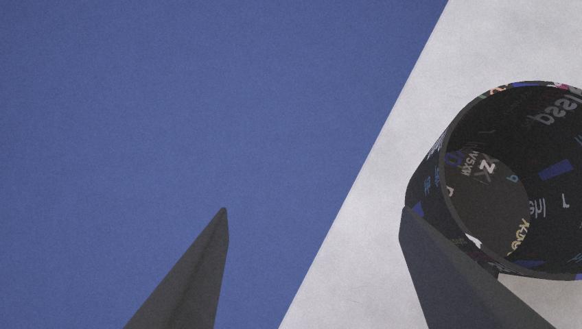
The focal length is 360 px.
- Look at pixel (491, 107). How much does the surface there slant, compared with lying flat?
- 89 deg
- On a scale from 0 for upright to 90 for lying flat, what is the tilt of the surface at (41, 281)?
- 90 deg
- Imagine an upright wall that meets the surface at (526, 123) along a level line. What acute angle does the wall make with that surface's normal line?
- 88 deg
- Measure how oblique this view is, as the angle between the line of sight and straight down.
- 16 deg
